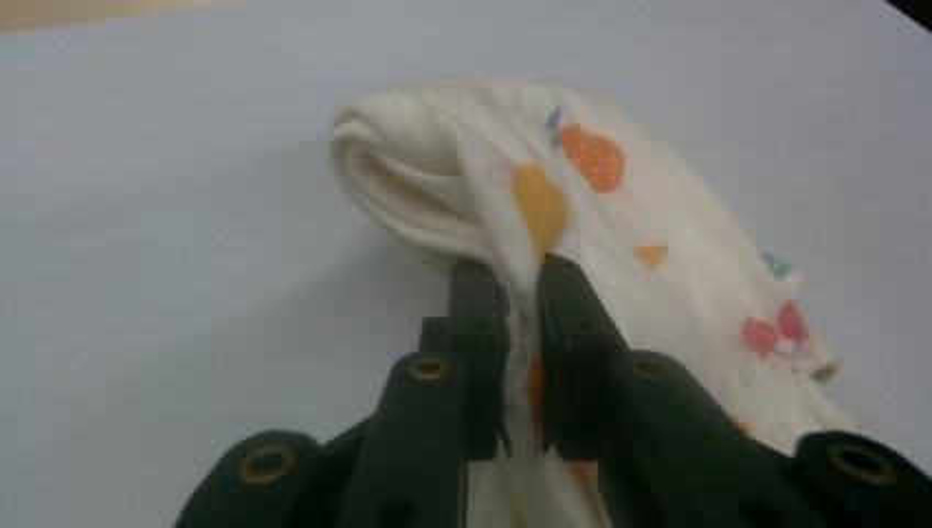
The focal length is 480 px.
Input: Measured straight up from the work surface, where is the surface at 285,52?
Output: approx. 0 millimeters
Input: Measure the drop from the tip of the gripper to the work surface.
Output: approx. 38 millimeters
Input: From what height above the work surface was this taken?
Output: approx. 135 millimeters
